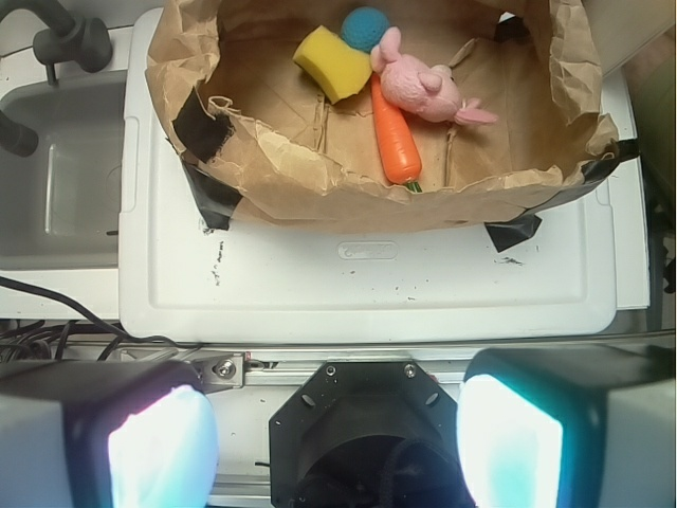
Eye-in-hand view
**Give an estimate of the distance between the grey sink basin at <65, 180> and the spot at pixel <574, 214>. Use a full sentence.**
Measured in 3D, the distance from the grey sink basin at <65, 180> to the spot at pixel <574, 214> is 0.479 m.

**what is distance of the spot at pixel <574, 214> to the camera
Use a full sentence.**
The spot at pixel <574, 214> is at a depth of 0.276 m.

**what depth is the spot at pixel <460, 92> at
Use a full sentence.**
The spot at pixel <460, 92> sits 0.278 m from the camera.

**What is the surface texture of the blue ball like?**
Bumpy or dimpled

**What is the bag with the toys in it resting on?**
A white plastic lid or board

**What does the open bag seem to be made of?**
Brown paper

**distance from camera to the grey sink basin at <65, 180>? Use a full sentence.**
Along the camera's viewing axis, the grey sink basin at <65, 180> is 0.342 m out.

